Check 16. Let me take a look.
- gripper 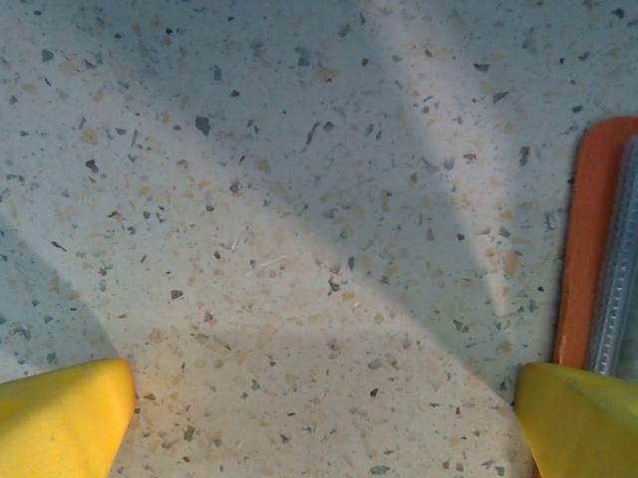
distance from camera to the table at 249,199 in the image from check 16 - 3.5 inches
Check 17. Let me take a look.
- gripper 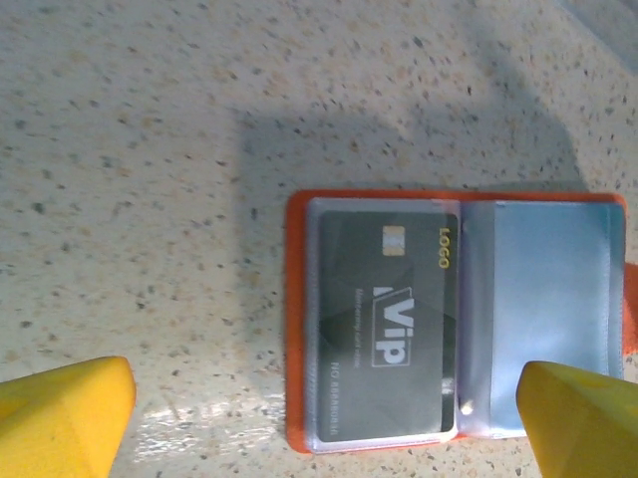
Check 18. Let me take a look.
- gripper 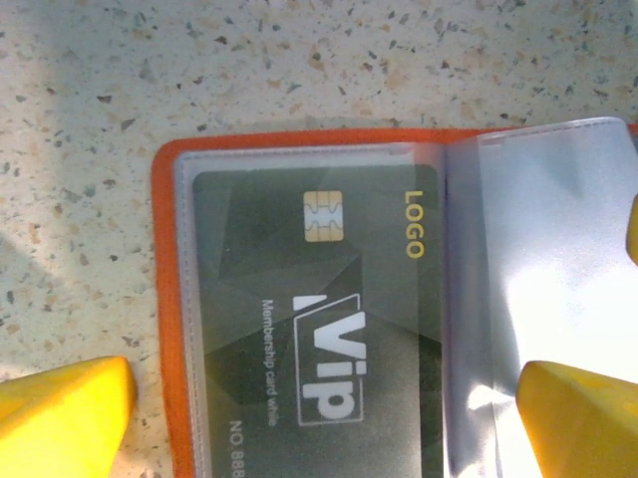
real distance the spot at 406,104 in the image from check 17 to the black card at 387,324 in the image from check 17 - 3.5 inches
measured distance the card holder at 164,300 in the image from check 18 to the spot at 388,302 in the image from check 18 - 2.1 inches
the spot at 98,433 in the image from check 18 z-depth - 3.2 inches
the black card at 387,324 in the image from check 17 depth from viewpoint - 5.7 inches
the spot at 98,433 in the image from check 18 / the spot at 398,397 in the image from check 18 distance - 2.7 inches
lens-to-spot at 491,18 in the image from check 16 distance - 3.3 inches
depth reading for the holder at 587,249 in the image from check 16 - 3.4 inches
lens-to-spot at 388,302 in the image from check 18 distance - 3.7 inches
